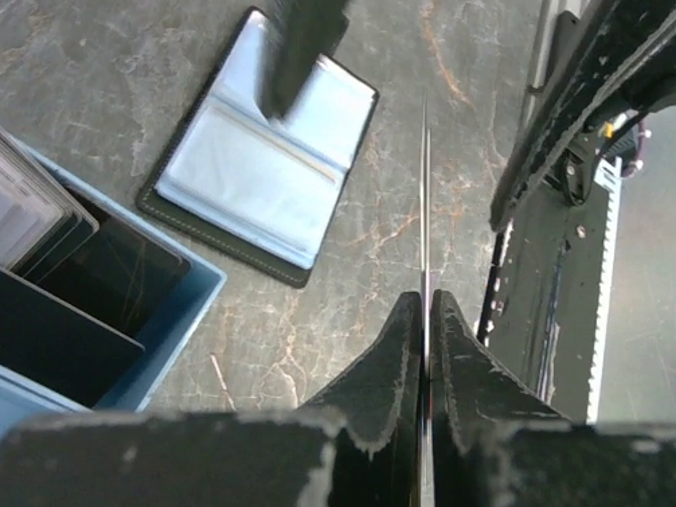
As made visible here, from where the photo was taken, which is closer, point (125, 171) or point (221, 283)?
point (221, 283)

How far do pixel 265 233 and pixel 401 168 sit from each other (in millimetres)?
122

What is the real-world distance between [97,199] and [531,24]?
442 mm

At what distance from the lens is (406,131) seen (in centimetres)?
42.5

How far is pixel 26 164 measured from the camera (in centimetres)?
24.0

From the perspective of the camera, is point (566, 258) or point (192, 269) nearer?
point (192, 269)

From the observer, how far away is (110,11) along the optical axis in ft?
1.13

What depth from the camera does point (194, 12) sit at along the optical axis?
36.8cm

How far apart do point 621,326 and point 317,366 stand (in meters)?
0.30

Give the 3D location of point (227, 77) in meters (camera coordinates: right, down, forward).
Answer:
(-0.064, -0.105, 0.358)

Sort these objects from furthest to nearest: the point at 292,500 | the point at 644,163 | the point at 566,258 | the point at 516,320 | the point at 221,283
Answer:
the point at 644,163, the point at 566,258, the point at 516,320, the point at 221,283, the point at 292,500

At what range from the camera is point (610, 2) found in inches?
3.63

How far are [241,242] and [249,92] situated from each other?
0.307 ft

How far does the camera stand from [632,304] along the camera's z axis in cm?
50.3

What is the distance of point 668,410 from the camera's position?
0.49 meters

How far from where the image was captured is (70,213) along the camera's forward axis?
24.3cm

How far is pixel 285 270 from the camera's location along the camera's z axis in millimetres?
353

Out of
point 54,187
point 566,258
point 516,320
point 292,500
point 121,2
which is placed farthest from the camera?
point 566,258

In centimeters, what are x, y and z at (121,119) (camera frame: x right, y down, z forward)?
(-11.5, -7.3, 33.4)

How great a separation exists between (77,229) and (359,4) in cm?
28.2

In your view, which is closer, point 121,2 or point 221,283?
point 221,283

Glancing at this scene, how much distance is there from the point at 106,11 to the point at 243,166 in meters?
0.11

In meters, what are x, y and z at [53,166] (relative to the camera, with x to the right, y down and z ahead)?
(-0.109, -0.034, 0.245)
